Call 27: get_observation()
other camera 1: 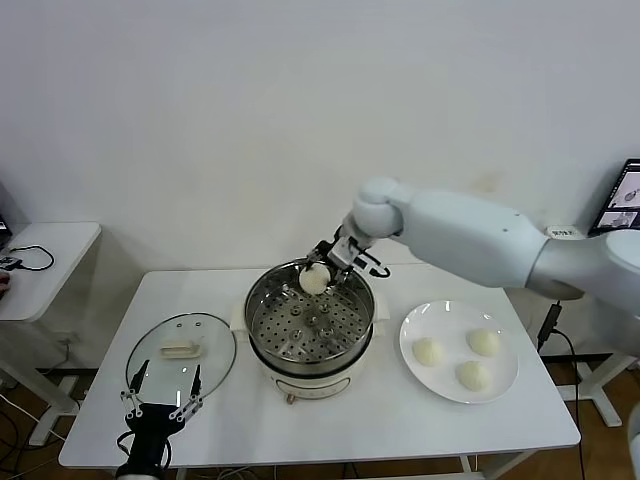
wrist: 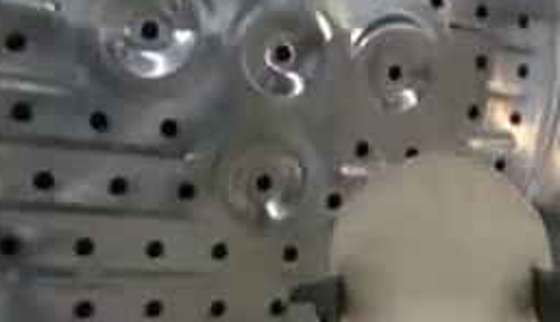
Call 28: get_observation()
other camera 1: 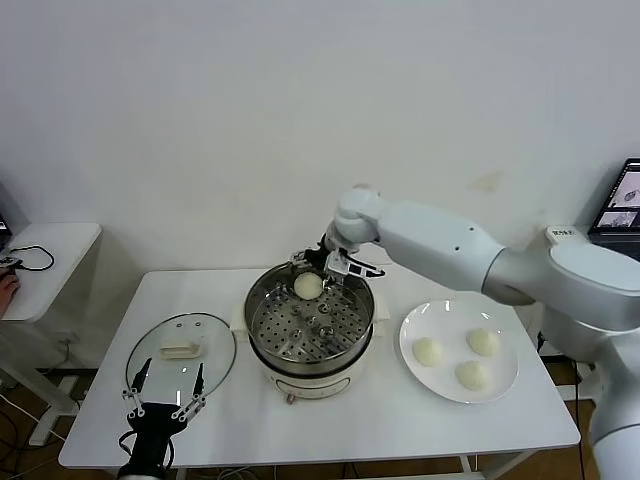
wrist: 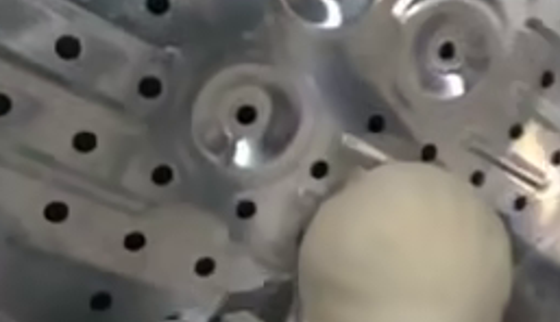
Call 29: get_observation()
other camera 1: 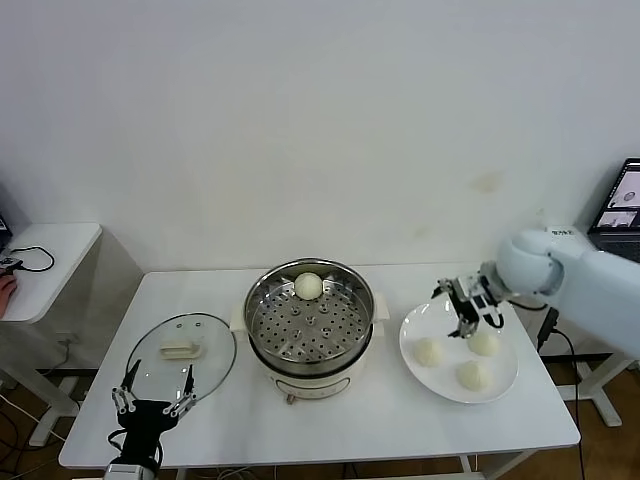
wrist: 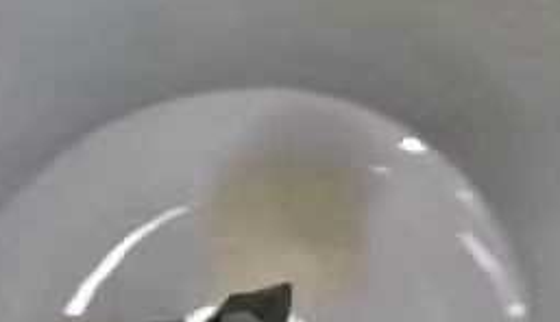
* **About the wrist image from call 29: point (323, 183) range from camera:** 16 inches
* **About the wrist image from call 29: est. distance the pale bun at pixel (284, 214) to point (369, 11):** 5 inches
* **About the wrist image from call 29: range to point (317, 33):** 16 inches
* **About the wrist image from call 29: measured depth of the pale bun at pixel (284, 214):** 16 inches
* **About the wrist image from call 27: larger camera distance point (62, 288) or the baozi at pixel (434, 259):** point (62, 288)
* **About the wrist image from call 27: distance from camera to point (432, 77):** 12 inches
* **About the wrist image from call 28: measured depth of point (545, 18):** 9 inches
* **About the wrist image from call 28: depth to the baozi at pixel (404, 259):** 9 inches
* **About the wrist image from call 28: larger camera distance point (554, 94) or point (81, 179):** point (554, 94)
